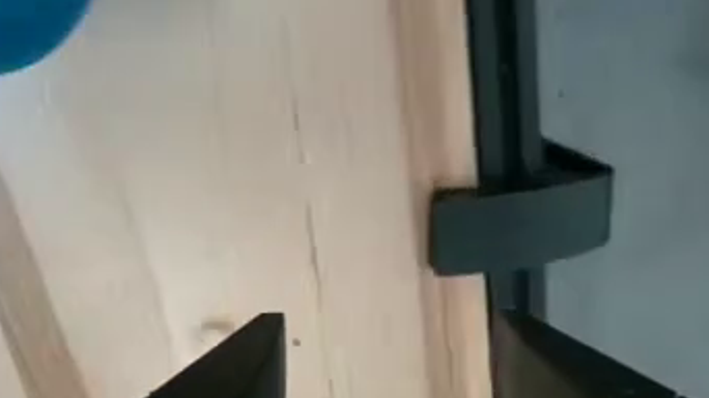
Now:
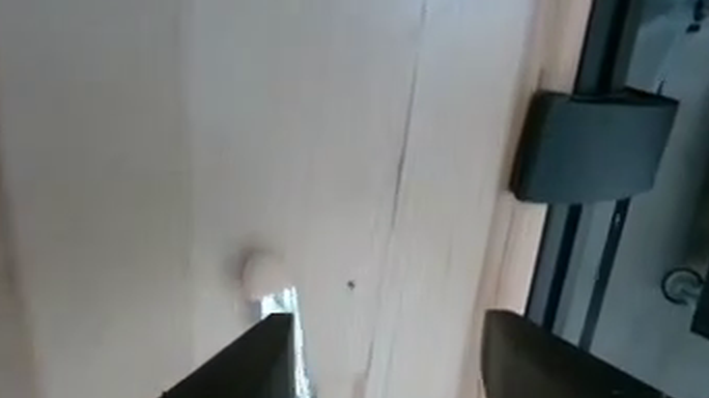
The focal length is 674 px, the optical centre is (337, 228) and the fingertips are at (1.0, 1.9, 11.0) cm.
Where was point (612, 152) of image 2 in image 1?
[541, 224]
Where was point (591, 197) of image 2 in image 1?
[534, 261]
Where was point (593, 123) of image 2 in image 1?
[509, 207]
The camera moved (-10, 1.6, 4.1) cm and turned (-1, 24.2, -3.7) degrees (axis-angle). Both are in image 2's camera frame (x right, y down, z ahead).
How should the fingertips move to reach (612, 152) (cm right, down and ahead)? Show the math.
In image 1: (541, 224)
Lens distortion: small
Without the rotation = (541, 224) rotated by (1, -24.2, 3.7) degrees = (250, 216)
Disparity in x = 250 - 612 = -362 px
Pixels from centre = 250 - 337 = -87 px
Depth = (focal length · move right - pixels from centre · move ahead) / disparity = (674 · (-10) - (-87) · 4.1) / (-362) = (-6740 - (-356.7)) / (-362) = -6383.3 / (-362) = 17.6 cm
Right of the camera = (x - centre x) · depth / focal length = (612 - 337) · 17.6 / 674 = 7.2 cm
Down from the camera = (y - centre y) · depth / focal length = (152 - 228) · 17.6 / 674 = -2.0 cm
Offset = (right, down, depth) - fingertips = (7.2, -2.0, 17.6) - (1.0, 1.9, 11.0) = (6.2, -3.9, 6.6) cm
Would closing now pinch that exact spot? no
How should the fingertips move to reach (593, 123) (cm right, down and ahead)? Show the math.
In image 1: (509, 207)
Lens distortion: small
Without the rotation = (509, 207) rotated by (1, -24.2, 3.7) degrees = (221, 197)
Disparity in x = 221 - 593 = -372 px
Pixels from centre = 221 - 337 = -116 px
Depth = (focal length · move right - pixels from centre · move ahead) / disparity = (674 · (-10) - (-116) · 4.1) / (-372) = (-6740 - (-475.6)) / (-372) = -6264.4 / (-372) = 16.8 cm
Right of the camera = (x - centre x) · depth / focal length = (593 - 337) · 16.8 / 674 = 6.4 cm
Down from the camera = (y - centre y) · depth / focal length = (123 - 228) · 16.8 / 674 = -2.6 cm
Offset = (right, down, depth) - fingertips = (6.4, -2.6, 16.8) - (1.0, 1.9, 11.0) = (5.4, -4.5, 5.8) cm
Would closing now pinch that exact spot? no
